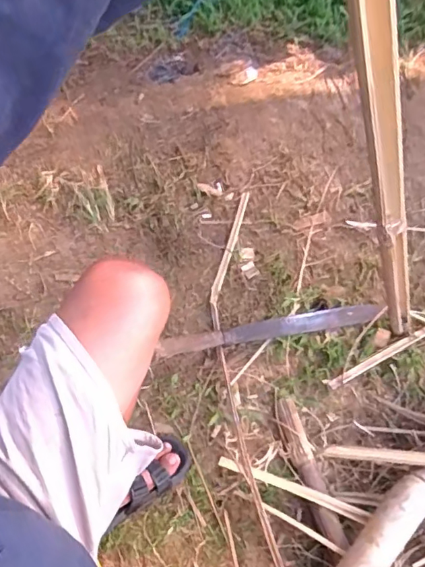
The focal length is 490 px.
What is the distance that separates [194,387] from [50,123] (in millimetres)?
759

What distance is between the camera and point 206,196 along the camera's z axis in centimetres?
114.9

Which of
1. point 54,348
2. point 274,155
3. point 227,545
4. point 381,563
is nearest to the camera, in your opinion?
point 54,348

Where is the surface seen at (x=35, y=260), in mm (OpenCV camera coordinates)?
(-380, -41, 1057)

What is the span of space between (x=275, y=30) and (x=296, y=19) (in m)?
0.068

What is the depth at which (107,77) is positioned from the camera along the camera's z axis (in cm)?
136.6

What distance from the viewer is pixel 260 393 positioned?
91.1 centimetres

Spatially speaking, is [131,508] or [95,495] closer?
[95,495]

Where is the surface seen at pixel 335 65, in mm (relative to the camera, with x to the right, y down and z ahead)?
(304, -530, 1356)

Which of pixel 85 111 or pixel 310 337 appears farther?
pixel 85 111

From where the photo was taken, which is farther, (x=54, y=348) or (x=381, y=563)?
(x=381, y=563)

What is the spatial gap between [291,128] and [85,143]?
19.40 inches

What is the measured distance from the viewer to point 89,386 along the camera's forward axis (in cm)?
49.2

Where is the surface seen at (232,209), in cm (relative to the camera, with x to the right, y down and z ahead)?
(4.0, -15.2, 112.3)

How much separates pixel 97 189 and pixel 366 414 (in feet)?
2.453

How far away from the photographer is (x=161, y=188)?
1.173m

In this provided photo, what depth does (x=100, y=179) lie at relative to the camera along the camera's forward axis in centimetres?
117.4

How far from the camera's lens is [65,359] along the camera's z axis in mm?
490

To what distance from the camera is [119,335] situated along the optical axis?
1.647ft

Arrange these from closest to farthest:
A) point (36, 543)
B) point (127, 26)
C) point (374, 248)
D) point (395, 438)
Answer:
point (36, 543), point (395, 438), point (374, 248), point (127, 26)

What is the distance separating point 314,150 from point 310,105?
0.457 feet

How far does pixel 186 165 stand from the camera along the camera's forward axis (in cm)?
121.0

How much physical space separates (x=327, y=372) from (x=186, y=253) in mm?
383
